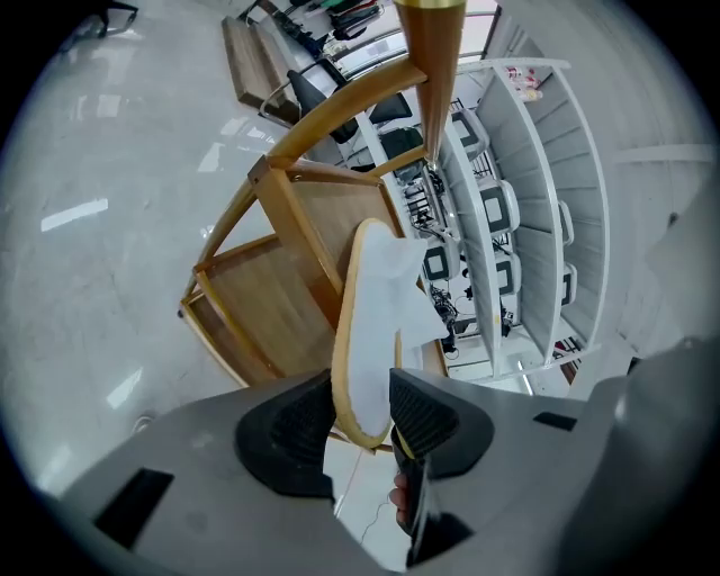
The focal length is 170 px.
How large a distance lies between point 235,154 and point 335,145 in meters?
0.86

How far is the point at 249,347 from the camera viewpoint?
0.24 m

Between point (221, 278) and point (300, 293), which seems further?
point (300, 293)

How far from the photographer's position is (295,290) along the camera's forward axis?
1.172 ft

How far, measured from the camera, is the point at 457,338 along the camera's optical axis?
1625 millimetres

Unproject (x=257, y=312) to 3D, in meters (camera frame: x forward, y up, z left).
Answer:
(0.271, -0.042, 0.187)

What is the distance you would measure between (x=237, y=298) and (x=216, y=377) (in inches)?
18.94

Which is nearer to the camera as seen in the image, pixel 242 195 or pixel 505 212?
pixel 242 195

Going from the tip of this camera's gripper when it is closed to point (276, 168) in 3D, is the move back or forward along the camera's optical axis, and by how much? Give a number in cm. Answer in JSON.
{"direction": "back", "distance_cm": 2.5}

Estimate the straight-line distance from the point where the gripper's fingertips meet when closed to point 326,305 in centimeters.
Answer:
5.3

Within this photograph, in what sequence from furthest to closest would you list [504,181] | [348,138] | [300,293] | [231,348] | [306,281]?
[348,138] → [504,181] → [231,348] → [300,293] → [306,281]

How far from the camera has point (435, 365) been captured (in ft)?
1.42

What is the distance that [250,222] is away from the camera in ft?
1.99

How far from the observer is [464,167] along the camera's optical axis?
61.4 centimetres

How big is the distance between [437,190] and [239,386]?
273.2 centimetres

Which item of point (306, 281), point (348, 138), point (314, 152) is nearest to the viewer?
point (306, 281)

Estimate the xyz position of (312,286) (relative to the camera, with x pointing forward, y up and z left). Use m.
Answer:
(0.111, 0.001, 0.034)

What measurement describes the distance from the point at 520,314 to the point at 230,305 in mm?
2021

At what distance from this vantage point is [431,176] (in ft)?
6.24

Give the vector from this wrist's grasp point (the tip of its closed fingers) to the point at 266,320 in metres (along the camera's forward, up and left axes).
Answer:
(0.173, -0.004, 0.185)

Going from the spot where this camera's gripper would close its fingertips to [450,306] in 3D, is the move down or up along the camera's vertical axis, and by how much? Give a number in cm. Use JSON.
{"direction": "down", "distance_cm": 9.7}

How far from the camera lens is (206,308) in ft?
1.48

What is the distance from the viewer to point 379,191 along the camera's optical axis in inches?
12.54

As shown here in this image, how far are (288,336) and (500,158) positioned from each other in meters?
1.61

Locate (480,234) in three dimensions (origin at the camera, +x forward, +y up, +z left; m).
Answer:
(0.711, 0.260, -0.566)

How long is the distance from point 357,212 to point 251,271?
217 millimetres

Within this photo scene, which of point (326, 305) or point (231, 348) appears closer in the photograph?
point (326, 305)
